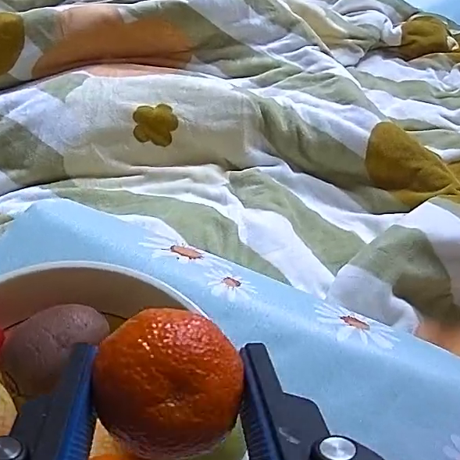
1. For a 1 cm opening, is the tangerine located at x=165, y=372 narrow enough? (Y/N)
N
